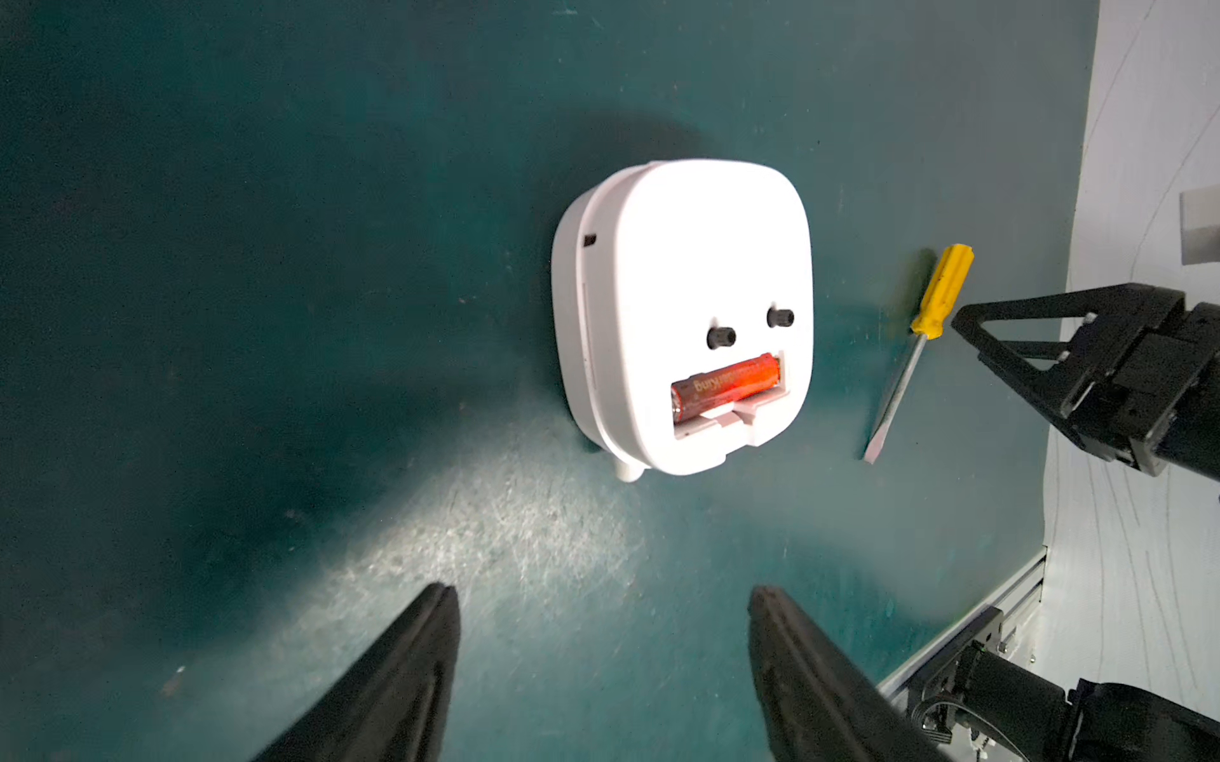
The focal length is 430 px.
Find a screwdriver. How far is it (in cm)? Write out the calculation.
Pixel: (942, 292)
Edge pixels: (869, 463), (962, 245)
Size in the image = sqrt((962 - 869)^2 + (463 - 245)^2) = 237 px
Actual size ≈ 15.1 cm
Depth = focal length * actual size / size in the image = 430 * 15.1 / 237 = 27.4 cm
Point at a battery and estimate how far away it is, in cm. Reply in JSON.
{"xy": [709, 390], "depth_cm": 13.3}
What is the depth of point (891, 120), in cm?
24.8
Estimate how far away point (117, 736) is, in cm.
9.2
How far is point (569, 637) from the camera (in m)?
0.156
